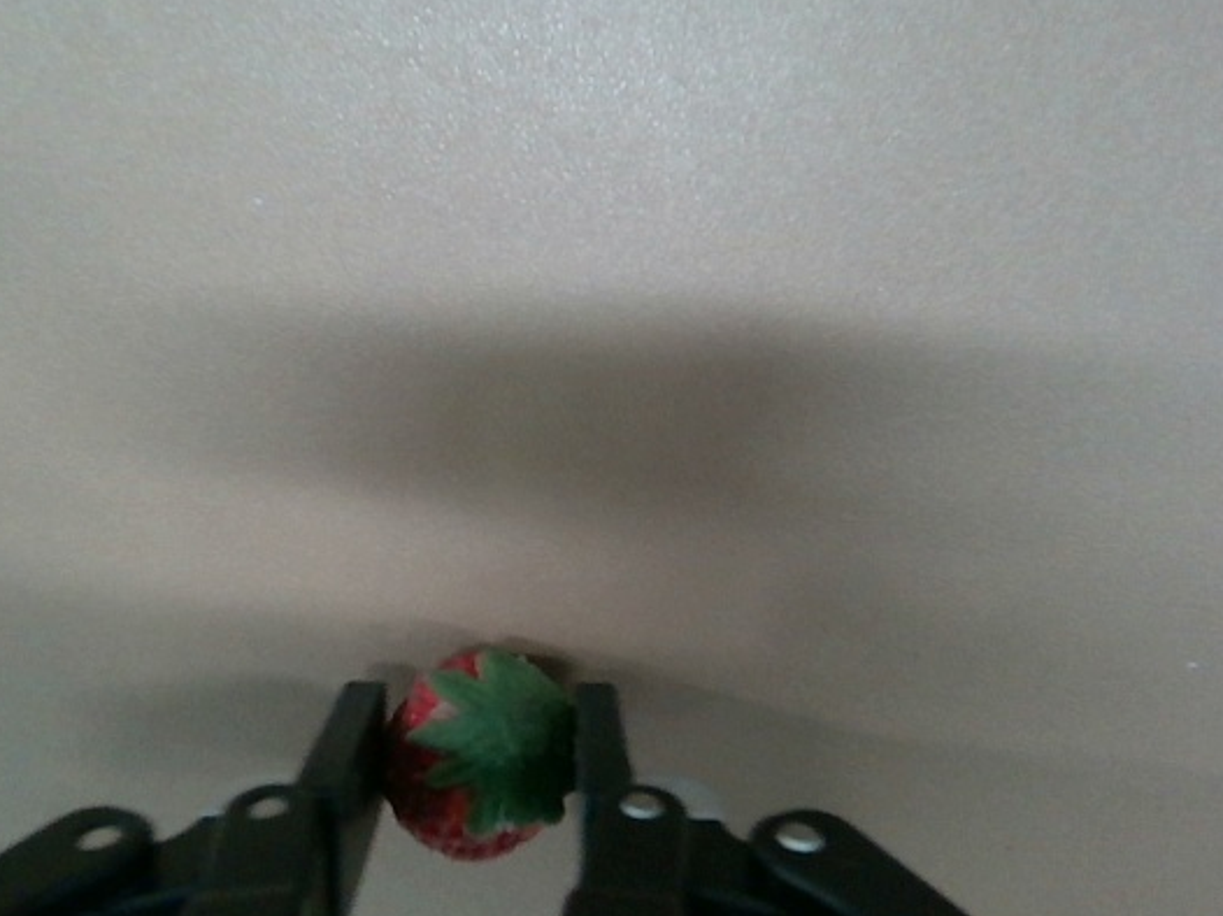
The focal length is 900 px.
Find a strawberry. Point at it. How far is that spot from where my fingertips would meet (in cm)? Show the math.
Where the fingertips would meet: pixel (476, 736), depth ≈ 16.4 cm
Strawberry: pixel (482, 728), depth ≈ 14.2 cm
Forward = object depth − fingertip depth = 14.2 − 16.4 = -2.2 cm
Right of the fingertips ≈ 0.2 cm
Down from the fingertips ≈ -1.0 cm
Distance = √(forward² + right² + down²) = √((-2.2)² + 0.2² + (-1.0)²) = 2.4 cm
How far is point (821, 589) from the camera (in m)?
0.154
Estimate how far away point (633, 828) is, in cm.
11.3
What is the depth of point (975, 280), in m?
0.142
